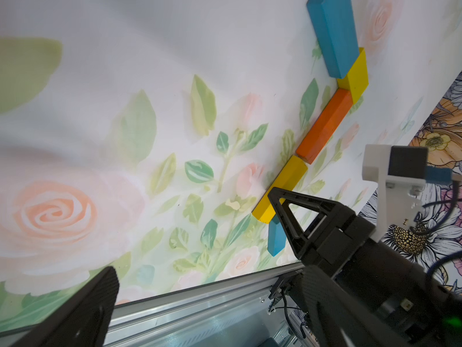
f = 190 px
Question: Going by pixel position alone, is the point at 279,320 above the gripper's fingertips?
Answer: no

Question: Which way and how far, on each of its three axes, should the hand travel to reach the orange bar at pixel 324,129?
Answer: right 133 millimetres; up 22 millimetres; forward 164 millimetres

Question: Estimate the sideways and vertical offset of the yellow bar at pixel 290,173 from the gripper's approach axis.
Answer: right 94 millimetres; down 25 millimetres

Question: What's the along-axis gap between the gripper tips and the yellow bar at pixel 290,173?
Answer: 147 millimetres

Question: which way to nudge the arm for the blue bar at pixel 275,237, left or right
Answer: right

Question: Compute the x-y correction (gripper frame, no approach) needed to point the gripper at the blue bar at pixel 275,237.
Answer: right 95 millimetres; down 137 millimetres

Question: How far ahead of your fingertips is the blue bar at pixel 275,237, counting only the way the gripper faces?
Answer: 159 millimetres

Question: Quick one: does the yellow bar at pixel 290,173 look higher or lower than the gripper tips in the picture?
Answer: higher

